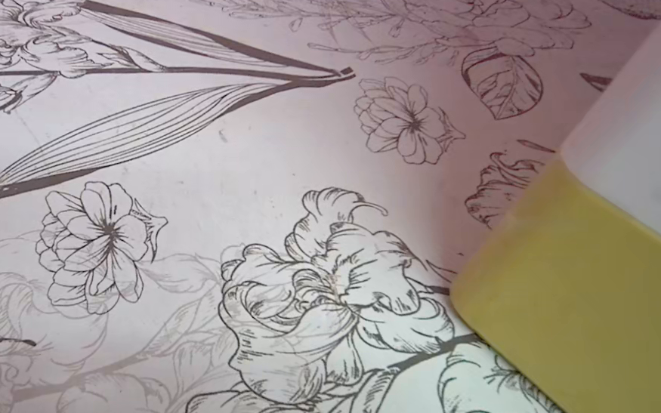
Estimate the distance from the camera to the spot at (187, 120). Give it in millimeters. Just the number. 255
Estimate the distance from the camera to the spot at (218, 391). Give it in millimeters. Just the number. 176
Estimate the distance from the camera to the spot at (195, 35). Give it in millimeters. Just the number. 302
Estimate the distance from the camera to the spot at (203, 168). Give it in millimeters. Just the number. 237
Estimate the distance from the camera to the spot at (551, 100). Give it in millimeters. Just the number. 337
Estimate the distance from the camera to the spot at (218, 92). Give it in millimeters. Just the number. 274
